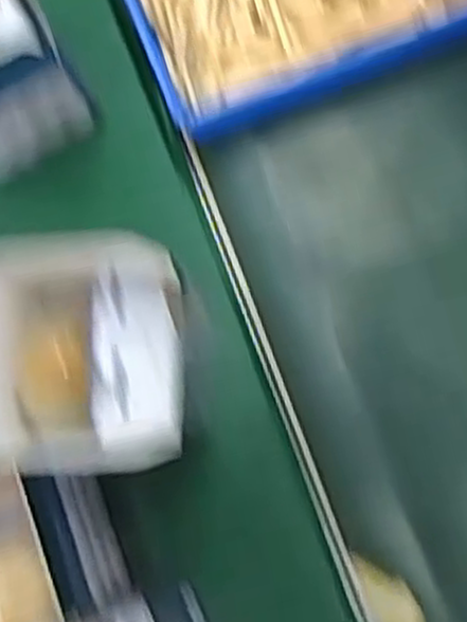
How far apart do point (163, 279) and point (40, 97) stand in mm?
137

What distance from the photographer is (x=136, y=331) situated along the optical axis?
0.404 metres

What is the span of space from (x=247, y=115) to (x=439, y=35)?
0.396 ft

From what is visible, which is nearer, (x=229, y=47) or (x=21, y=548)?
(x=21, y=548)

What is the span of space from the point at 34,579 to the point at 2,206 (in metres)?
0.222

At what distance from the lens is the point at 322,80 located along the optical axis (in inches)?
18.09

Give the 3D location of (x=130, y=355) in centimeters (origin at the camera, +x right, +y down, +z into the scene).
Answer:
(-4.8, 2.0, 40.4)

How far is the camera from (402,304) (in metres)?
0.489

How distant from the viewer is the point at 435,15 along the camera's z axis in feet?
1.470

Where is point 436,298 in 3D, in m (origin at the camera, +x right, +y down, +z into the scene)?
(0.120, -0.008, 0.484)

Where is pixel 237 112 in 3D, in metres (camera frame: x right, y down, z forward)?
(0.003, -0.115, 0.468)

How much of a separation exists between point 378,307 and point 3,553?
0.780 feet

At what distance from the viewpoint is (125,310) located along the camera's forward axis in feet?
1.321

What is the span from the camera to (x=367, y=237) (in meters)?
0.486

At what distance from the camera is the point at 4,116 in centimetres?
45.8

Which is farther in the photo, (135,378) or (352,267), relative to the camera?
(352,267)

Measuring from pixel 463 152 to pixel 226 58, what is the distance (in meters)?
0.153

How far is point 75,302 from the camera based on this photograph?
0.438 meters

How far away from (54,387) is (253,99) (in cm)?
19.1

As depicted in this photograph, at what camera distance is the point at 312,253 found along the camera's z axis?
1.616ft
